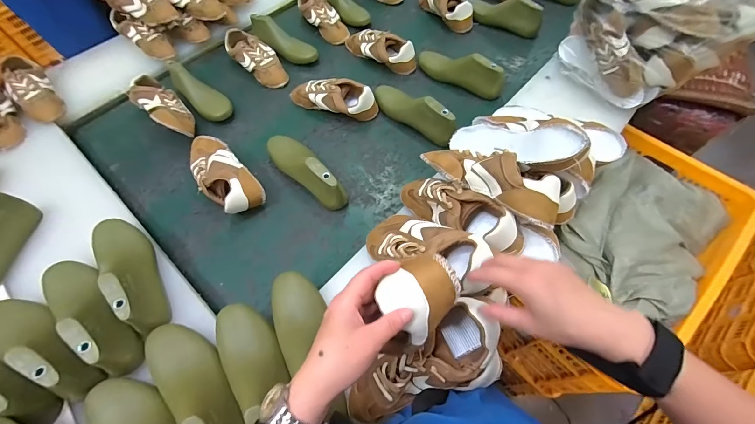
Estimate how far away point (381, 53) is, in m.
0.890
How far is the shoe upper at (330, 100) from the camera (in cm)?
83.4
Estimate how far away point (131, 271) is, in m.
0.502
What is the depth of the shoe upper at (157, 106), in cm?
81.6
